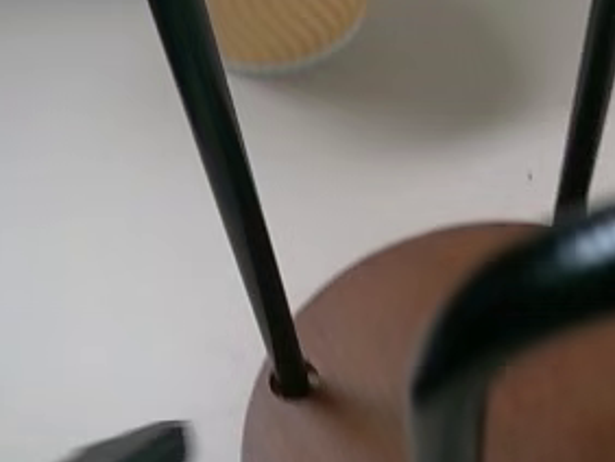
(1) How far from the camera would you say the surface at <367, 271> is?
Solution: 18.7 centimetres
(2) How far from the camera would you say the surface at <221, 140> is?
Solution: 11.5 centimetres
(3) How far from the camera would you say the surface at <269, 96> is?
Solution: 23.6 centimetres
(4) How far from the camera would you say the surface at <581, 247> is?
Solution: 5.1 centimetres
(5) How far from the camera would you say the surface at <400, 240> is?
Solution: 19.1 centimetres
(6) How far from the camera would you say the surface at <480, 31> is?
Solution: 24.3 centimetres
